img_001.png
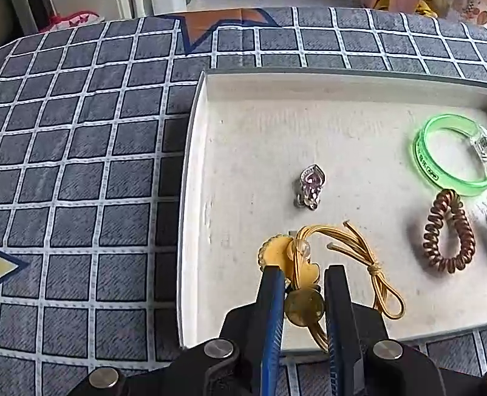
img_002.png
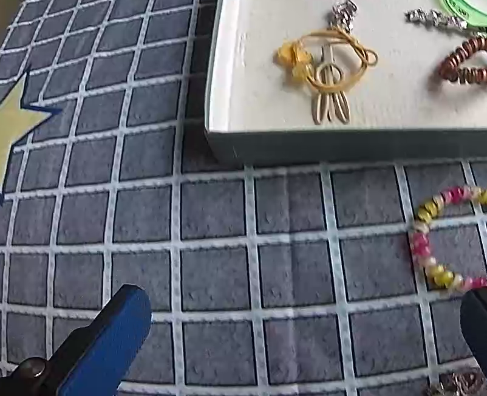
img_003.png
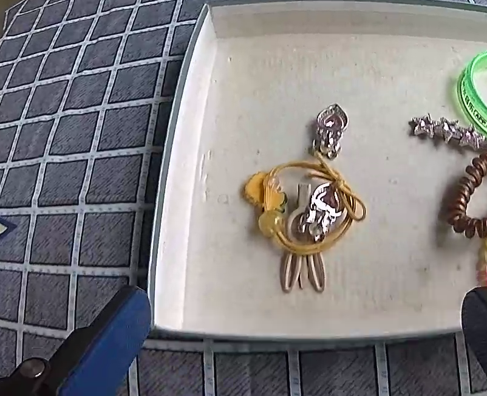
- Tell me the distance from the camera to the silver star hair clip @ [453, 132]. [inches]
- 8 inches.
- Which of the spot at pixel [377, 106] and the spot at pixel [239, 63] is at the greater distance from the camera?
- The spot at pixel [239, 63].
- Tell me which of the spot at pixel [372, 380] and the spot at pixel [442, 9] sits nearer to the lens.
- The spot at pixel [372, 380].
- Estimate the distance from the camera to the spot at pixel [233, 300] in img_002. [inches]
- 7 inches.
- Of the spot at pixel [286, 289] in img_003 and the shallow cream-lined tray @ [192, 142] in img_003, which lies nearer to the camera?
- The spot at pixel [286, 289] in img_003.
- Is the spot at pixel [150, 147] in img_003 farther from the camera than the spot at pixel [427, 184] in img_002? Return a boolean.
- True
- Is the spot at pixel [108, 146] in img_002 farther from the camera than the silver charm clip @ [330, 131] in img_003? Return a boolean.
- True
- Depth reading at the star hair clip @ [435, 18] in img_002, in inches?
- 9 inches.
